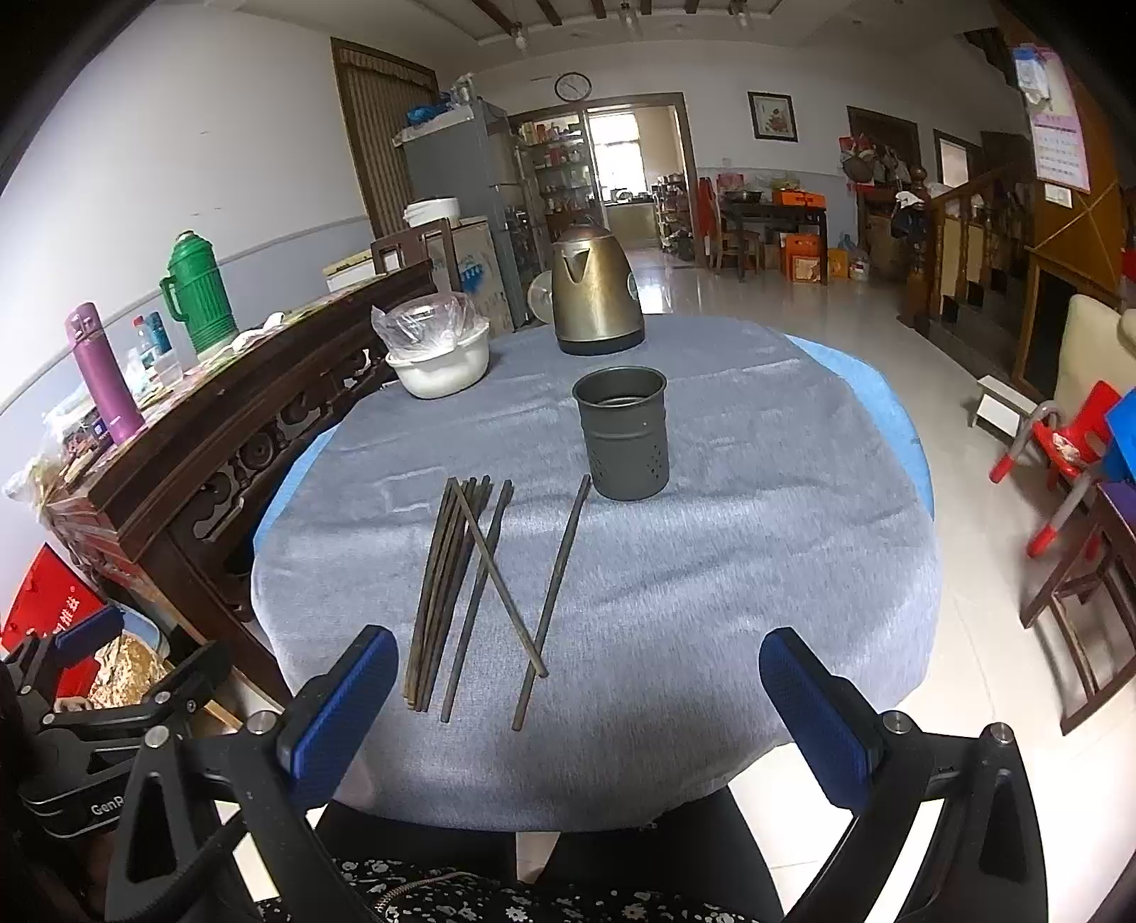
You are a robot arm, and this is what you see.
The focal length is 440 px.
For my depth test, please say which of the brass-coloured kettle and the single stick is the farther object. brass-coloured kettle
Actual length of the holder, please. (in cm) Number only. 12.4
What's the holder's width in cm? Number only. 7.1
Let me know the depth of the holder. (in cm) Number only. 35.5
